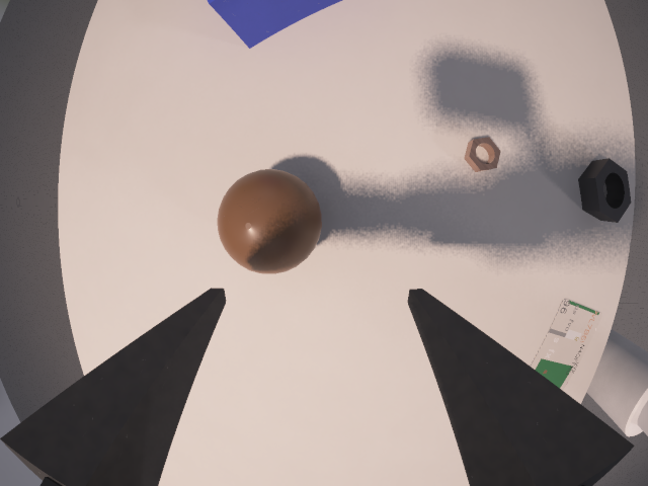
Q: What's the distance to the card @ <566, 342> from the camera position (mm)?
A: 160
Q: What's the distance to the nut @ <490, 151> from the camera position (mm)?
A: 152
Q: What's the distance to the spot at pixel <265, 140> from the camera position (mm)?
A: 178
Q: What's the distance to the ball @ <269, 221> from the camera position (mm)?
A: 128
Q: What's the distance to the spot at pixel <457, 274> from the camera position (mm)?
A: 170
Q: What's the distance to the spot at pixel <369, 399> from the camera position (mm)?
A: 192
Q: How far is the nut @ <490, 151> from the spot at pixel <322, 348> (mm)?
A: 170
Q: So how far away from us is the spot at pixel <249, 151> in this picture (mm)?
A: 181
